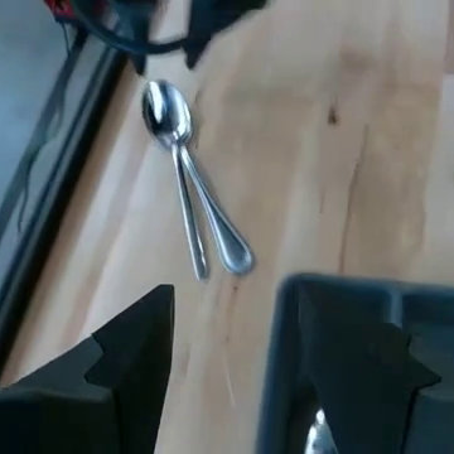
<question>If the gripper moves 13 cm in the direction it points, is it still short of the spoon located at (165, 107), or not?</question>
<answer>Yep</answer>
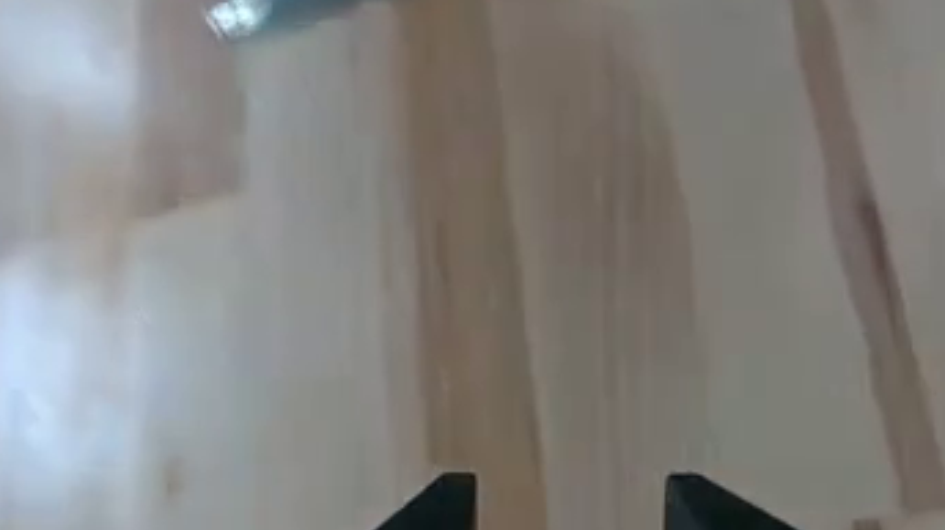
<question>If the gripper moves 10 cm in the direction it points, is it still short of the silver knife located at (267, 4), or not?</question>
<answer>Yep</answer>
